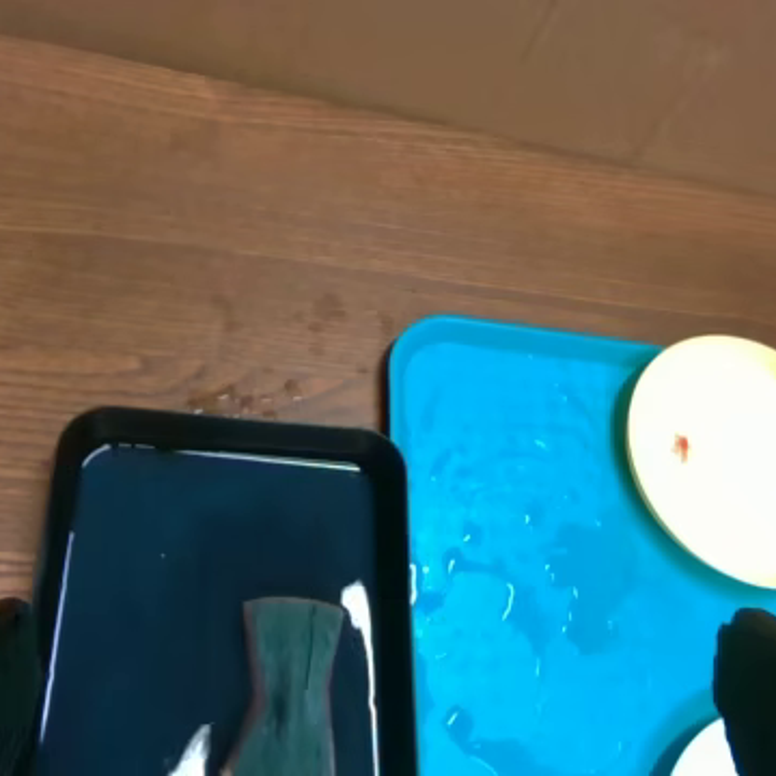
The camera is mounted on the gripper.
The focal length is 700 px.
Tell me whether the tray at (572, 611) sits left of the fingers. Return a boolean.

False

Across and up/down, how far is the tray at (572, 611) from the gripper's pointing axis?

The alignment correction needed for the tray at (572, 611) in gripper coordinates is 11.9 cm right and 24.1 cm down.

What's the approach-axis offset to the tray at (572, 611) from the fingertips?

The forward distance from the fingertips along the approach axis to the tray at (572, 611) is 25.7 cm.

